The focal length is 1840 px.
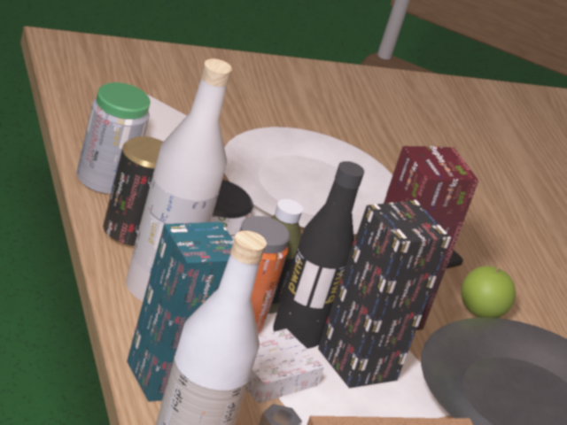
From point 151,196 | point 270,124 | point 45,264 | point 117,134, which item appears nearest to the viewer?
point 151,196

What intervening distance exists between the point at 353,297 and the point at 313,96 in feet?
2.098

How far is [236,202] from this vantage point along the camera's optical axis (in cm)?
228.4

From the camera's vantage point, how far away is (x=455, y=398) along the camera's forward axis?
2102mm

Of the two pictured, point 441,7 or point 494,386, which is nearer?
point 494,386

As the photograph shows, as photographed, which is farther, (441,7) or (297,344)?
(441,7)

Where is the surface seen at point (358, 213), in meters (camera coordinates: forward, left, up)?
(2.392, -0.097, -0.002)

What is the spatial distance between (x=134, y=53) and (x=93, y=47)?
0.059 metres

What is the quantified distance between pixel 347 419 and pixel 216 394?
0.750ft

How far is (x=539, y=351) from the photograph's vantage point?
2227mm

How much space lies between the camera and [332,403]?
205.2cm

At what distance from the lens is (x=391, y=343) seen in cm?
207.0

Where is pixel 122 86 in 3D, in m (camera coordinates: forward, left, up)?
(2.263, 0.198, 0.155)

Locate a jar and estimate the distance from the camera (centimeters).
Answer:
[111,132], 223.3 centimeters

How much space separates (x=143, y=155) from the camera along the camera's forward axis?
7.053ft

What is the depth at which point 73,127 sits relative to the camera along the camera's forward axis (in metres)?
2.399

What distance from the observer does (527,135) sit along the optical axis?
2.715 m

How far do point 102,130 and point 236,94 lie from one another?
391 mm

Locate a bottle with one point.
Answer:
[183,173]
